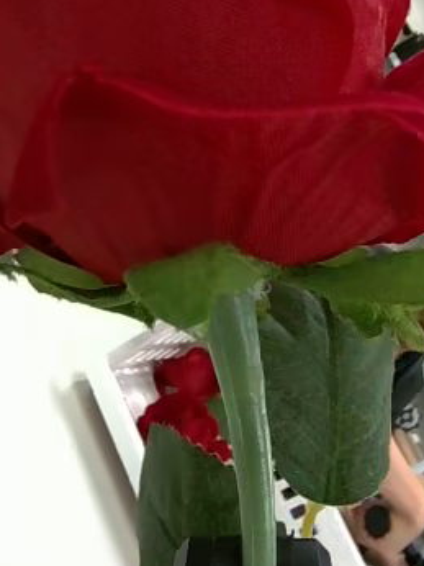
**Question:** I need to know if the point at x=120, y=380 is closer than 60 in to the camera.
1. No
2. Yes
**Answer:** 2

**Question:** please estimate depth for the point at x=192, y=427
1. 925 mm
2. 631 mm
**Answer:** 2

